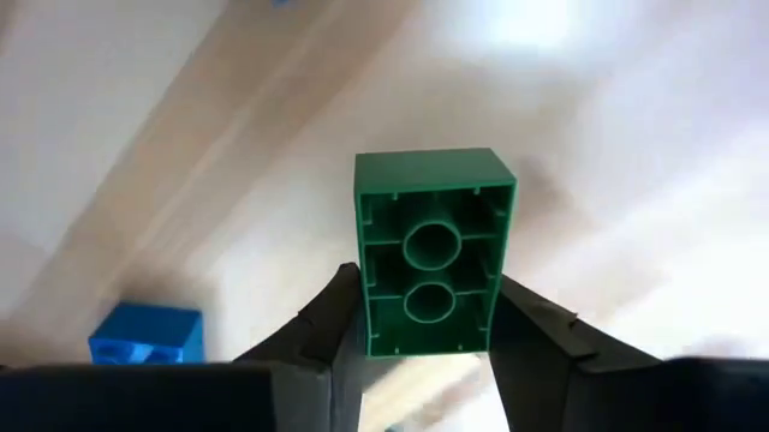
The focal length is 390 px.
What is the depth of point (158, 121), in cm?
11.6
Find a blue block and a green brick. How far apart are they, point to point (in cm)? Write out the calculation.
Blue block: pixel (148, 335), depth ≈ 13.8 cm
Green brick: pixel (410, 184), depth ≈ 7.3 cm
Gap in the image plane ≈ 10.2 cm
Depth gap = 13.8 - 7.3 = 6.5 cm
Straight-line distance = √(gap in the image plane² + depth gap²) = √(10.2² + 6.5²) = 12.1 cm
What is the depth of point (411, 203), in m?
0.082
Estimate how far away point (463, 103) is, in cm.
11.7
